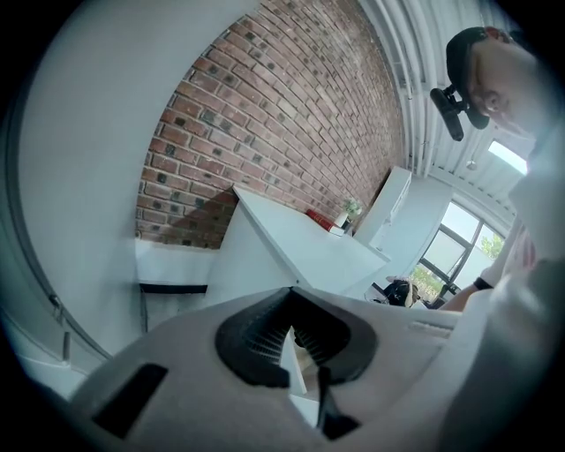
The brick wall at 264,116 has a depth from the camera of 50.8 cm.
Point 329,237 has a depth from the camera of 67.9 cm.
Point 351,239 has a depth from the camera of 112.4 cm.
Point 370,234 has a depth from the camera of 161.4 cm.
Point 203,147 has a depth from the camera of 44.8 cm.
Point 392,258 has a depth from the camera of 222.6 cm.
Judging by eye, point 390,252 is 226.9 cm from the camera.
